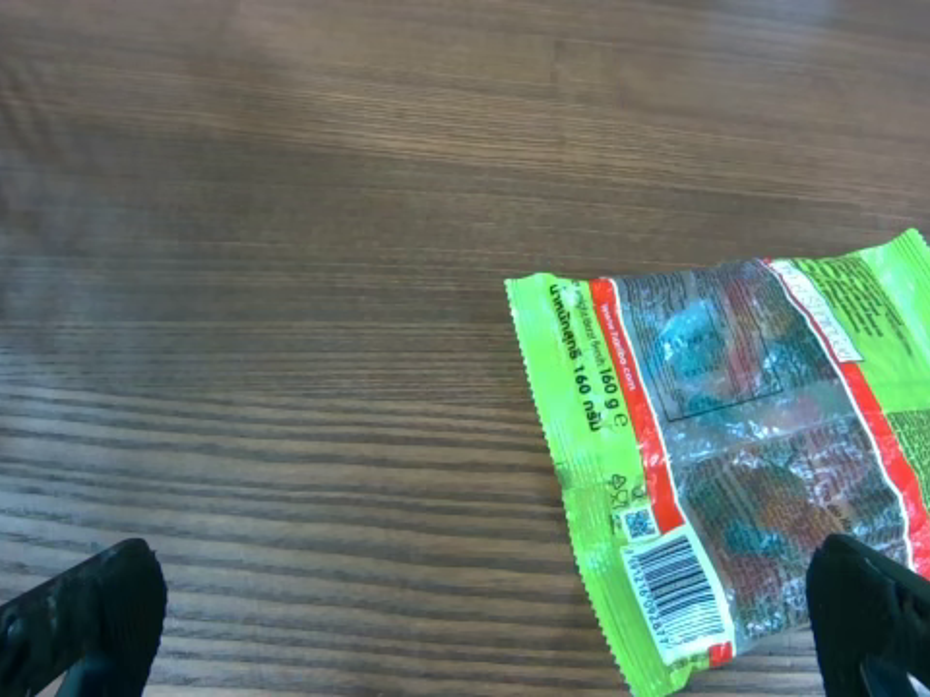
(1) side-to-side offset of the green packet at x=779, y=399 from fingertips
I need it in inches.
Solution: 3.9 in right
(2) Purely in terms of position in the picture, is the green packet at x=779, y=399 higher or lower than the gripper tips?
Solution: higher
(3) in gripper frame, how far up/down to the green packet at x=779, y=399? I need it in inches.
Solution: 1.4 in down
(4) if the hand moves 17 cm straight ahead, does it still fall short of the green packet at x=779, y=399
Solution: nope
